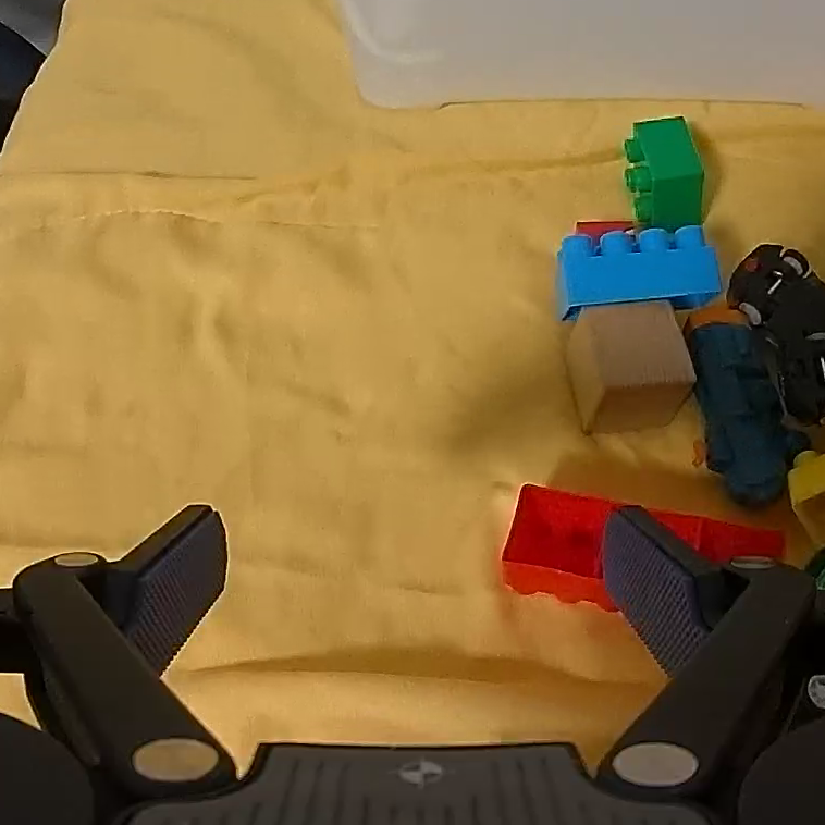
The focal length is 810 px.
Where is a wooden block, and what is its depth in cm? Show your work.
Pixel: (628, 361)
Edge pixels: (622, 304), (638, 428)
Span in pixels = √((638 - 622)² + (428 - 304)²) = 125 px
Real span ≈ 3.8 cm
Distance = focal length · real span / span in pixels = 810 · 3.8 / 125 = 24.6 cm
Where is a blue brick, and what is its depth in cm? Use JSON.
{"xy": [659, 263], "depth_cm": 23.9}
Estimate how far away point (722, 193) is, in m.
0.298
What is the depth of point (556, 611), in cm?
21.1
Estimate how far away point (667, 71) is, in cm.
31.8
